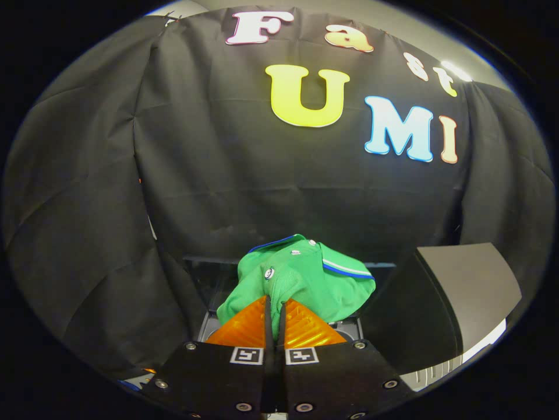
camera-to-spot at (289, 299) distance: 5.0 in
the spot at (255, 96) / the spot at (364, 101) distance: 16.9 in
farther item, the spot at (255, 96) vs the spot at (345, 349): the spot at (255, 96)
